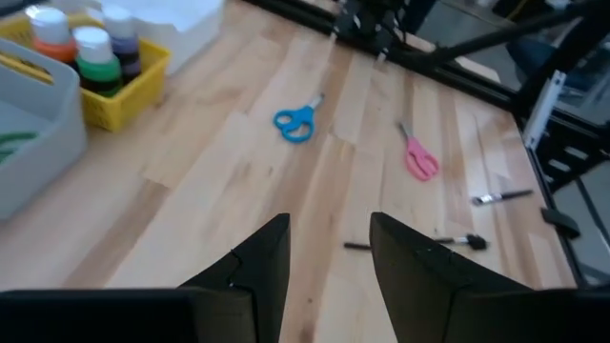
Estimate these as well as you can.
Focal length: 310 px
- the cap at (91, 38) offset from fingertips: 7.9 in to the left / 3.0 in up / 7.8 in forward
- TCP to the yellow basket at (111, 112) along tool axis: 8.3 in
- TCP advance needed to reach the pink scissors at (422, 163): 13.3 in
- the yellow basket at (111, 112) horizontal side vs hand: left
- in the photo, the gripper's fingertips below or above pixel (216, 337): above
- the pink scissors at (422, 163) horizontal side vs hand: right
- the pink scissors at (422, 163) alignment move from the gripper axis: 6.3 in to the right / 3.3 in down
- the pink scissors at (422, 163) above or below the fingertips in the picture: above
